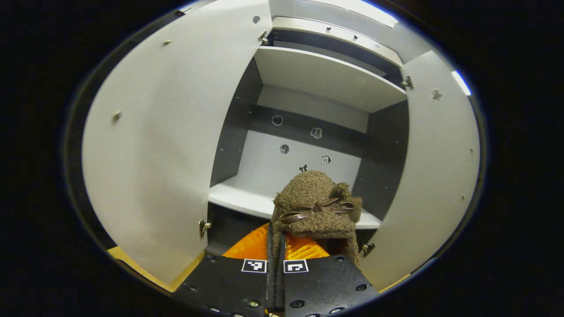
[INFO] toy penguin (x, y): Toy penguin not visible
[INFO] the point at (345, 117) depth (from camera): 527mm
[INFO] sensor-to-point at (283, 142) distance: 537mm
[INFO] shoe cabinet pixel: (309, 79)
